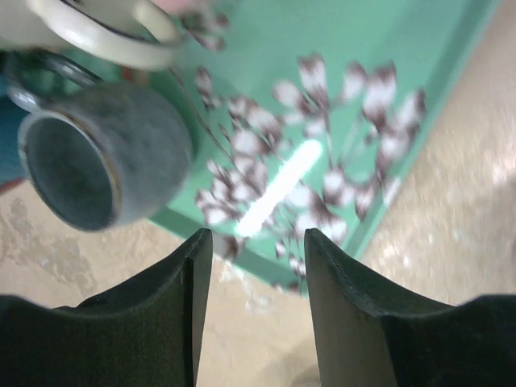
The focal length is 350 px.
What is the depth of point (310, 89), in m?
0.220
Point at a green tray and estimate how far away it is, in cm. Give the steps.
Pixel: (309, 84)
Edges: (186, 38), (414, 158)
Span in the image = √((414 - 186)² + (158 - 38)²) = 258 px
Actual span ≈ 16.9 cm
Depth = focal length · actual span / span in the image = 350 · 16.9 / 258 = 22.9 cm
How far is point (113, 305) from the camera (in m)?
0.070
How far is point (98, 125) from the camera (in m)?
0.193
